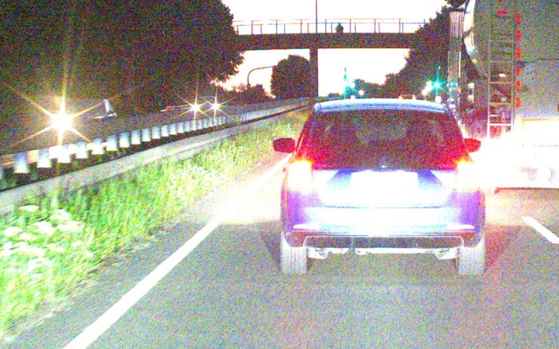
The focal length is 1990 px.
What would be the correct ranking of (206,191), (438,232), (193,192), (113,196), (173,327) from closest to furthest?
(173,327)
(438,232)
(113,196)
(193,192)
(206,191)

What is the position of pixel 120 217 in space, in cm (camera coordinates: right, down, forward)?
(-143, 38, 1810)

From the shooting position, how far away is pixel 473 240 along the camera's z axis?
14828 mm

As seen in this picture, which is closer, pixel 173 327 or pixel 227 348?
pixel 227 348

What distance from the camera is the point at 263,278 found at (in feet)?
53.5

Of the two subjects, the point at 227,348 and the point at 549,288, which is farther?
the point at 549,288

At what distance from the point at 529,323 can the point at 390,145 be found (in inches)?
94.3

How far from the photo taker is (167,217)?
2082 centimetres

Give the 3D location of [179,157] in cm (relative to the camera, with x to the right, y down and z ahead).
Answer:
(-135, -22, 2702)

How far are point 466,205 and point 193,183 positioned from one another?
9381mm

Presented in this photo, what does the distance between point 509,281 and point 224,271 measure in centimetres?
249

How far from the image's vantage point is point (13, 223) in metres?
14.2

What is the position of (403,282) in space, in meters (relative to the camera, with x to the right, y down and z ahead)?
(0.99, 0.86, 15.85)

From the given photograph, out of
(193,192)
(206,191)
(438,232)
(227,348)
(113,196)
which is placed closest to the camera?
(227,348)

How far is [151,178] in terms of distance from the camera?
73.7ft

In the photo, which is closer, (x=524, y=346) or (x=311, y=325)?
(x=524, y=346)

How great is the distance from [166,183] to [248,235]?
1856 millimetres

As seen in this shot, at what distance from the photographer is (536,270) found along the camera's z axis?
1709cm

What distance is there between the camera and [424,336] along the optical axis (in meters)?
12.4

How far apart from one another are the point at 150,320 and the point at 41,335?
1068 mm

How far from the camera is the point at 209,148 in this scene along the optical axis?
31.6 metres

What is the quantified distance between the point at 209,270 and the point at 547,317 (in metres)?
4.12

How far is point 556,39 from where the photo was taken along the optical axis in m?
27.5
